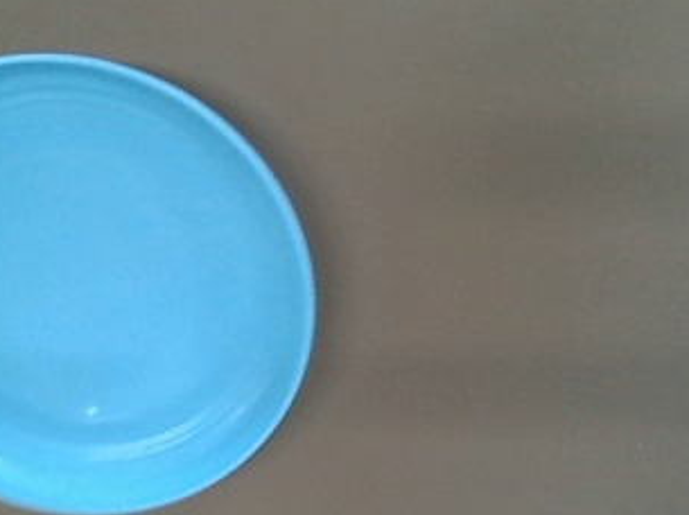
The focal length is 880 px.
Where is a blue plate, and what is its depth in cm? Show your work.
Position in the image: (68, 272)
Opposite edges: (65, 57), (65, 511)
Apparent size = 511 - 57 = 454 px
Real size ≈ 19.7 cm
Depth = focal length × real size / apparent size = 880 × 19.7 / 454 = 38.2 cm
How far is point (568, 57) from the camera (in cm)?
32.2
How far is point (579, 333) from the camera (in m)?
0.37
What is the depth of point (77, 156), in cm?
34.3
